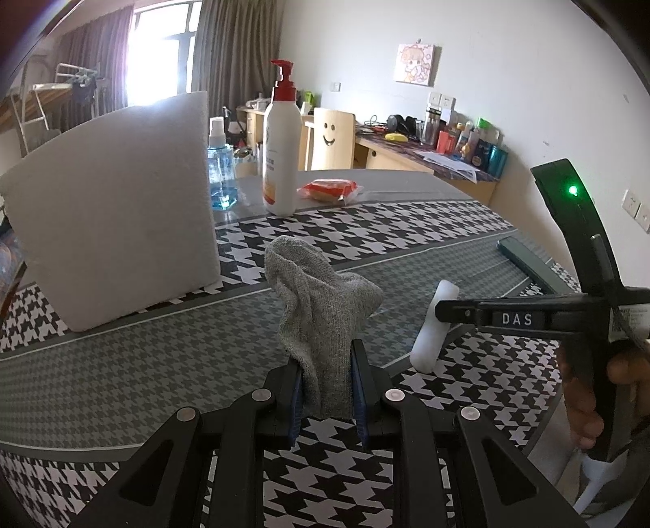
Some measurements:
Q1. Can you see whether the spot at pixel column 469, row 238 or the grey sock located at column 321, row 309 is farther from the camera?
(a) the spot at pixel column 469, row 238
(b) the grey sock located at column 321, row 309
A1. a

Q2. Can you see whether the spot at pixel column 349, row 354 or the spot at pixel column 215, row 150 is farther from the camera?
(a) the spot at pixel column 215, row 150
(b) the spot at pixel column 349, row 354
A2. a

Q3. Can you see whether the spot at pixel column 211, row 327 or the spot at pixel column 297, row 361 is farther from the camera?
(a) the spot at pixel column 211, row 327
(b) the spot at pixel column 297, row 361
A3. a

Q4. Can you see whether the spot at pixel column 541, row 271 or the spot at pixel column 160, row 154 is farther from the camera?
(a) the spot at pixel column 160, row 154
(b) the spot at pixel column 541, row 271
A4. b

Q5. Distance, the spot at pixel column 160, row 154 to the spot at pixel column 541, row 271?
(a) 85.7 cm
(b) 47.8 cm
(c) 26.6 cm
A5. b

